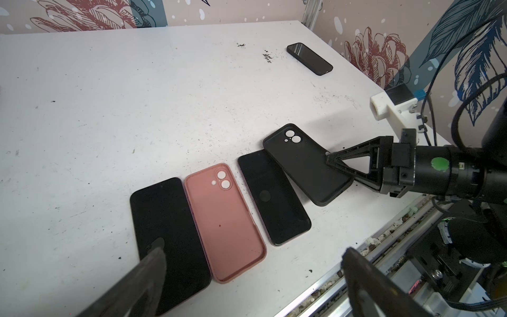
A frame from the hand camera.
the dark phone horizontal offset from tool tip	Left 108 mm.
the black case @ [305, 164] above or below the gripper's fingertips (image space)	Above.
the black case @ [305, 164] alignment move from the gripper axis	Right 90 mm, down 58 mm.
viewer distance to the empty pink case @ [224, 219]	260 mm.
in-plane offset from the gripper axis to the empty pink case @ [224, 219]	Left 38 mm, down 108 mm.
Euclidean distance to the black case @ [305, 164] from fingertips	221 mm.
